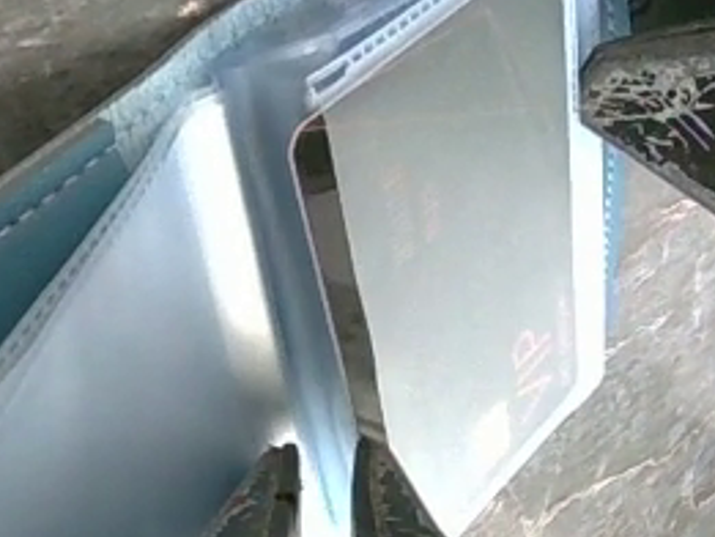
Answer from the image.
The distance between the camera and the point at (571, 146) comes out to seventeen centimetres.
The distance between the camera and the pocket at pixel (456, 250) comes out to fifteen centimetres.
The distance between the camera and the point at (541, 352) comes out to eighteen centimetres.
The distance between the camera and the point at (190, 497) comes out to thirteen centimetres.
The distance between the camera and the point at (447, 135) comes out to fourteen centimetres.
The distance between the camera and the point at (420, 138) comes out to fourteen centimetres.
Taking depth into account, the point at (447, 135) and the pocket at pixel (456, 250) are two centimetres apart.
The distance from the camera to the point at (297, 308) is fourteen centimetres.
